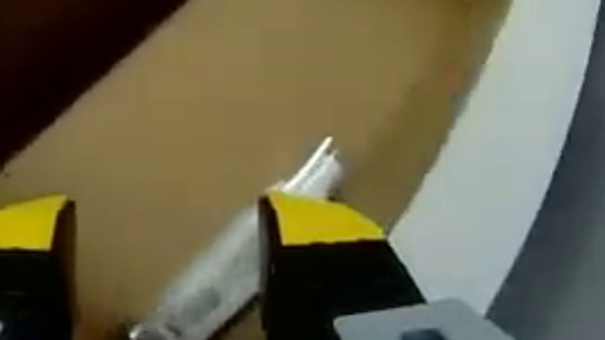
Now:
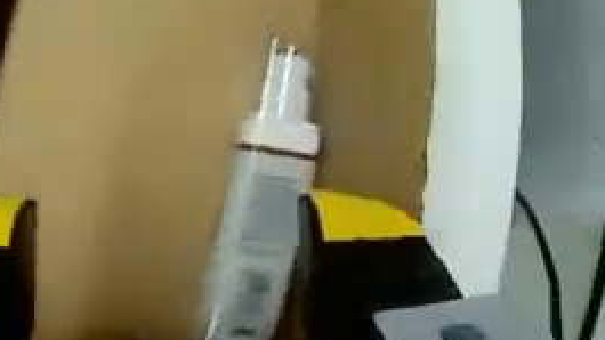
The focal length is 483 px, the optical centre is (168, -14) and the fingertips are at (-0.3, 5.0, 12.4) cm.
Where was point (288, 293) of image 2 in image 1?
[238, 312]
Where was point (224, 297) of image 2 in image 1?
[178, 299]
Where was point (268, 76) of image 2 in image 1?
[309, 163]
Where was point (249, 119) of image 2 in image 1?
[279, 185]
